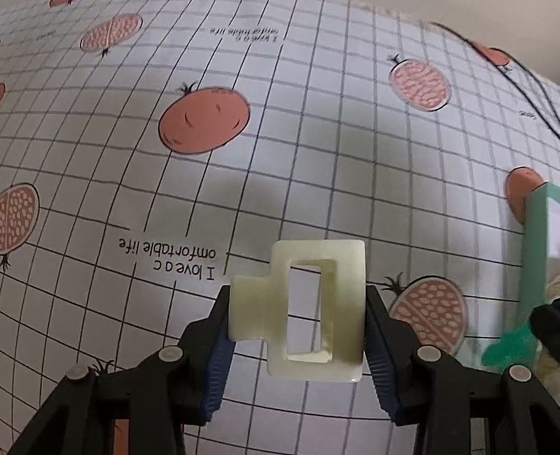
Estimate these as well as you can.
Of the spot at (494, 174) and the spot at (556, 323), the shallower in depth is the spot at (556, 323).
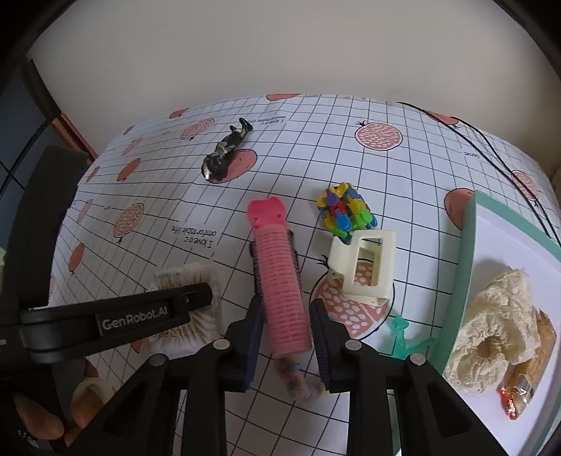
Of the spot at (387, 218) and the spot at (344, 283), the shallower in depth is the spot at (344, 283).
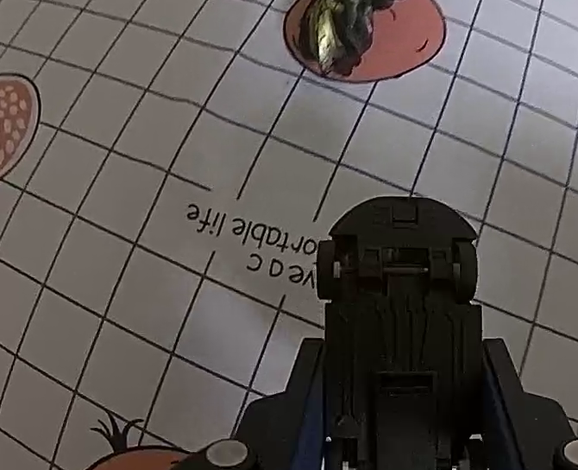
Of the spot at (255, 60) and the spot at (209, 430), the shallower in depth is the spot at (209, 430).
